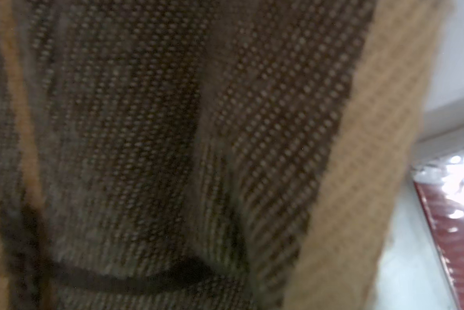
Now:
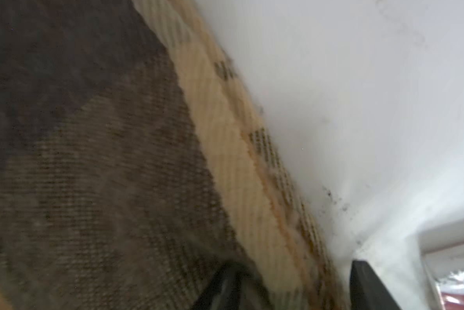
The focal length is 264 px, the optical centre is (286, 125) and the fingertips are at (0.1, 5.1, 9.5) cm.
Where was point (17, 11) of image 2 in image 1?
out of view
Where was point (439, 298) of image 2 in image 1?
[418, 192]
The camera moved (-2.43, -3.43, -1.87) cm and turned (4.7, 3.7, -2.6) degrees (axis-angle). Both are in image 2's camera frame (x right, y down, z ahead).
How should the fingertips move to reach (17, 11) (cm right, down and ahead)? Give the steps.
In image 1: out of view, so can't triangulate
Depth by eye ≈ 9.2 cm
Right of the camera ≈ -9.5 cm
Down from the camera ≈ -3.7 cm
From the fingertips = (right, down, depth) − fingertips = (-9.5, -3.7, 9.2) − (0.1, 5.1, 9.5) = (-9.6, -8.8, -0.3) cm
Would closing now pinch that exact spot? no
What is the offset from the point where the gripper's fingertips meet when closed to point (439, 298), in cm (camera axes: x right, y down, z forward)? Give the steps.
In image 1: (418, 192)
Lens distortion: small, but non-square pixels can throw off triangulation
Depth by eye ≈ 10.1 cm
Right of the camera ≈ 5.9 cm
Down from the camera ≈ 6.2 cm
From the fingertips = (right, down, depth) − fingertips = (5.9, 6.2, 10.1) − (0.1, 5.1, 9.5) = (5.8, 1.1, 0.6) cm
Would closing now pinch that exact spot? no
